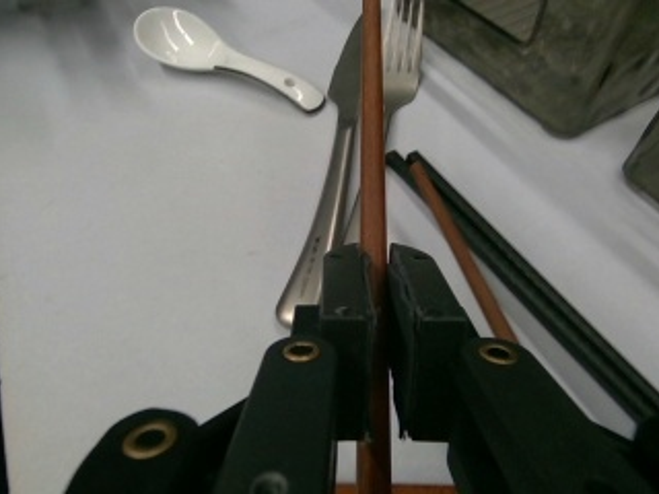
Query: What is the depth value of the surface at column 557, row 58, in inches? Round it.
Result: 8 inches
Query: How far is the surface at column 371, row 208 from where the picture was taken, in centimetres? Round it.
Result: 11 centimetres
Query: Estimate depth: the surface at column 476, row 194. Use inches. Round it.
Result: 8 inches
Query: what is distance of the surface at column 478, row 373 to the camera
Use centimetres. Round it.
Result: 6 centimetres
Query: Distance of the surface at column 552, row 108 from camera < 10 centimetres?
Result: no
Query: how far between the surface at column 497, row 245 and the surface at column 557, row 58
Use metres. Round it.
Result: 0.09 metres
